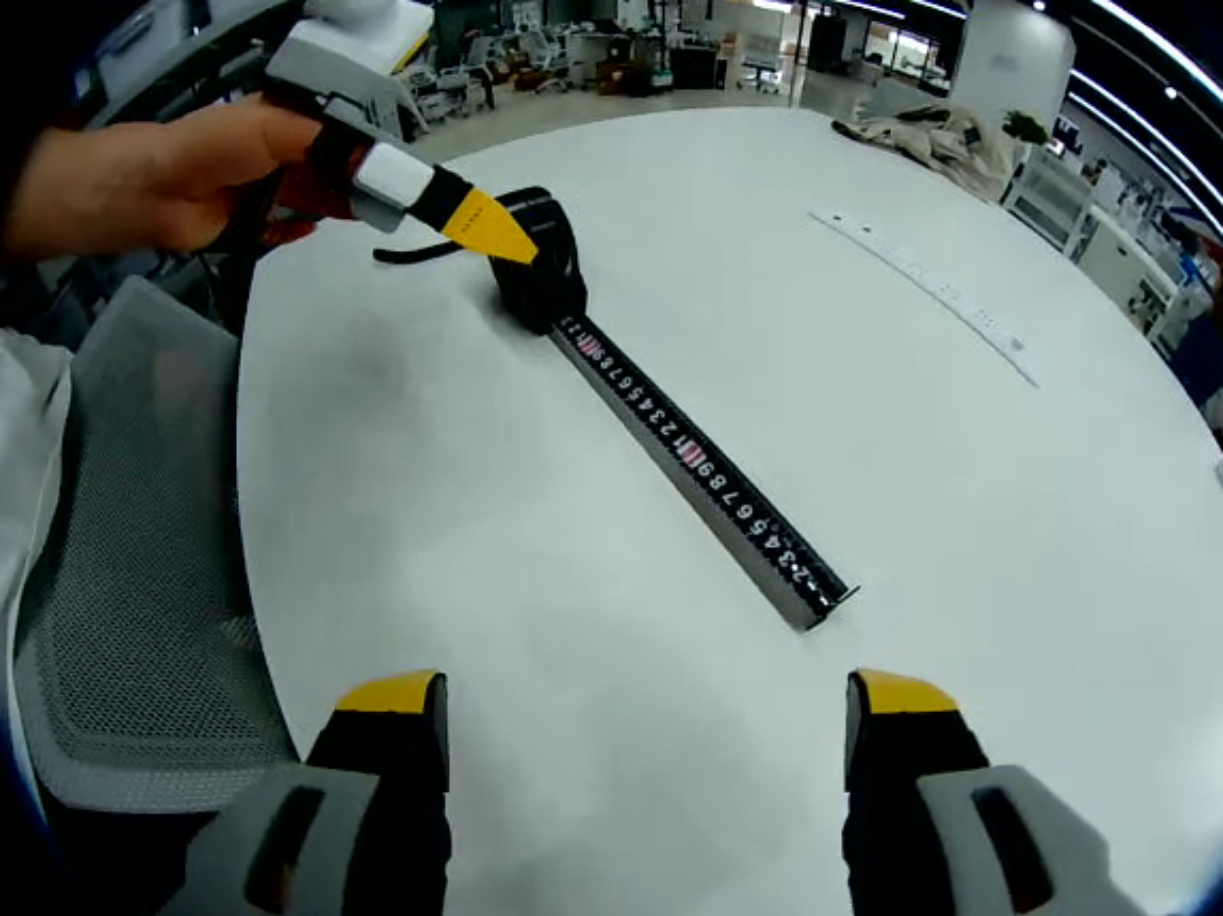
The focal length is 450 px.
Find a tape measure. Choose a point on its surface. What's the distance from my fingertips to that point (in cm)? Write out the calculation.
Where the fingertips would meet: pixel (663, 673), depth ≈ 12.5 cm
Tape measure: pixel (776, 557), depth ≈ 19.7 cm
Forward = object depth - fingertip depth = 19.7 - 12.5 = 7.2 cm
Right of the fingertips ≈ 5.4 cm
Down from the fingertips ≈ -2.1 cm
Straight-line distance = √(forward² + right² + down²) = √(7.2² + 5.4² + (-2.1)²) = 9.2 cm
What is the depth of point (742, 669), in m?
0.183
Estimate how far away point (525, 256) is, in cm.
20.4
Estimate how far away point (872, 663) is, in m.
0.183
